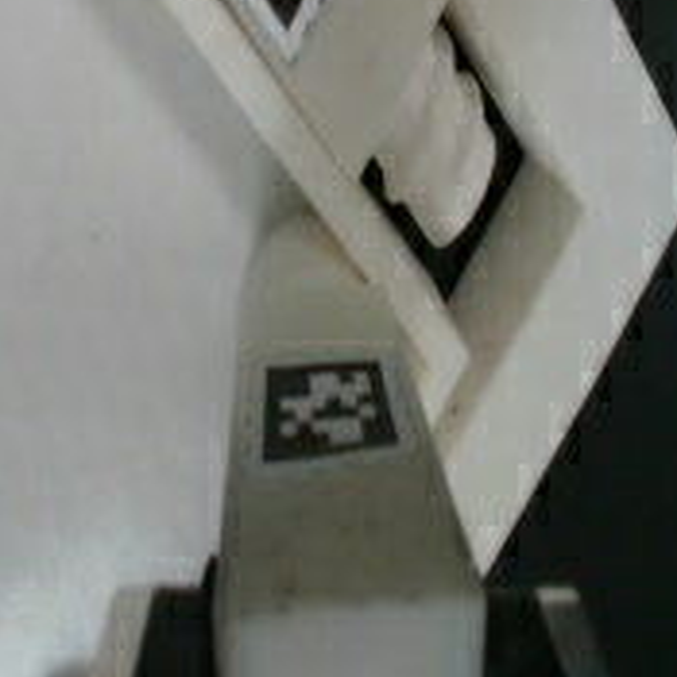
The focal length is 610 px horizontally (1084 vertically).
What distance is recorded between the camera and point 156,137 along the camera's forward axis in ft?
0.456

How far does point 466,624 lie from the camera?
0.067 m

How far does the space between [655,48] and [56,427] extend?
15.9 cm

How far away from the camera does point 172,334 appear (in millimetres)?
150

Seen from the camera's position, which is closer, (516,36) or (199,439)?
(516,36)

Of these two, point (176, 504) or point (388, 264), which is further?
point (176, 504)

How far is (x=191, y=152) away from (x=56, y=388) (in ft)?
0.156

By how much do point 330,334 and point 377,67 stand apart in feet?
0.119

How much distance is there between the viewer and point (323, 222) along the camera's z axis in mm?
147

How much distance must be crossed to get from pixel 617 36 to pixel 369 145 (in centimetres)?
5.2

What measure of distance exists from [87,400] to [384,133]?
0.083 m

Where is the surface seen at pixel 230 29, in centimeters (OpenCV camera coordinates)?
(-2.1, -3.3, 11.5)

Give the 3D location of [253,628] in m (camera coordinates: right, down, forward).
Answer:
(-0.009, 0.017, 0.064)

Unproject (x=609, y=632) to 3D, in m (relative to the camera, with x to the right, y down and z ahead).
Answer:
(0.082, 0.050, 0.192)

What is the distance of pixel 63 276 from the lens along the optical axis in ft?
0.467

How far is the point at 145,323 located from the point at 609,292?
109mm

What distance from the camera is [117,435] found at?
15.3 cm

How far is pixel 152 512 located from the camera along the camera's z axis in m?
0.159

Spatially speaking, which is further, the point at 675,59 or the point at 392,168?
the point at 675,59

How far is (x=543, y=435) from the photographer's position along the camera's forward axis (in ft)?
0.484

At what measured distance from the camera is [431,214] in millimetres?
138
